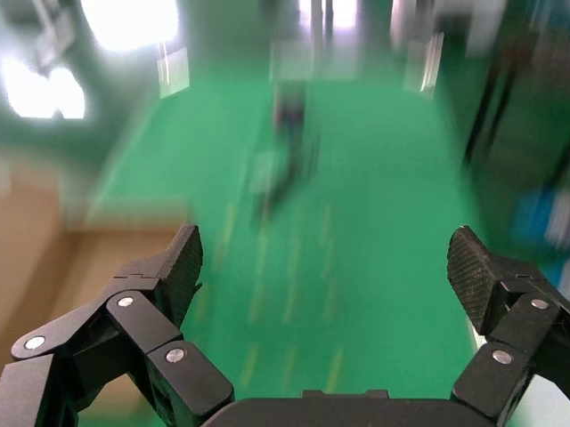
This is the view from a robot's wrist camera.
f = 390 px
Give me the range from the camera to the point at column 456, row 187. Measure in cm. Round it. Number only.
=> 44
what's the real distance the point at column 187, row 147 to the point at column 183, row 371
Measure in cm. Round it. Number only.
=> 50
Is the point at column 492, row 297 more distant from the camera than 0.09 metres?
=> yes
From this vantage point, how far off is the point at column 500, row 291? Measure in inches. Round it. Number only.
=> 5
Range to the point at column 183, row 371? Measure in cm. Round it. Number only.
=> 8
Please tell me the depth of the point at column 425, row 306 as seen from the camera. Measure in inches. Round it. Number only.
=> 15
